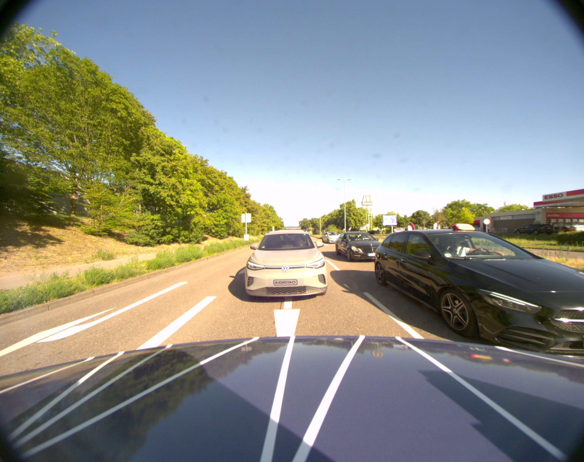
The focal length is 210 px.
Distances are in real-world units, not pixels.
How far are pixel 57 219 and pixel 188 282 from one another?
10285mm

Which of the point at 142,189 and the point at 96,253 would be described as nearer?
the point at 96,253

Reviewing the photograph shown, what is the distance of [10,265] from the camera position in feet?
25.5

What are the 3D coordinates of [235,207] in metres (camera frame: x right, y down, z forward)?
(-8.84, -3.94, 31.19)

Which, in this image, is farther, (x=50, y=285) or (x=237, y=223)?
(x=237, y=223)

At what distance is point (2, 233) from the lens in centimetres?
933

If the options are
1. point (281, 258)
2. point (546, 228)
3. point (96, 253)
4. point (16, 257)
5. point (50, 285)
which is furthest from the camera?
point (546, 228)

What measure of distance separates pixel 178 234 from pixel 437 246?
19716mm

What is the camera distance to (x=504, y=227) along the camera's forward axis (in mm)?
40134

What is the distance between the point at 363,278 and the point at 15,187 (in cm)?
1600

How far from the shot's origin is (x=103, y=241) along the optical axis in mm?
13059

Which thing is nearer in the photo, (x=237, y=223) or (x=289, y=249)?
(x=289, y=249)

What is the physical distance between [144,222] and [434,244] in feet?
55.7

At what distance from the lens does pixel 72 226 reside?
43.2 ft

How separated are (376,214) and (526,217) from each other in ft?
141

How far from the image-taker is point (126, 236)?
14.0 meters

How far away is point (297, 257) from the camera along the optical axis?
4964 millimetres

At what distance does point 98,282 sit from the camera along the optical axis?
19.0 ft

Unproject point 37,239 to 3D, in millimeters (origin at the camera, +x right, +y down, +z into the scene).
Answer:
(-12671, 306, 10177)

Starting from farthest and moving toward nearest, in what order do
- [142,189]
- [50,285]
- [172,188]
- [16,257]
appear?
1. [172,188]
2. [142,189]
3. [16,257]
4. [50,285]

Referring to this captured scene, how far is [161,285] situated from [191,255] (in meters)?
4.14

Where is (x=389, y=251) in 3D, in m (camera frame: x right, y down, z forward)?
(2.48, 0.47, 5.27)

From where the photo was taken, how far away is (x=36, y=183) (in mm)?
10542
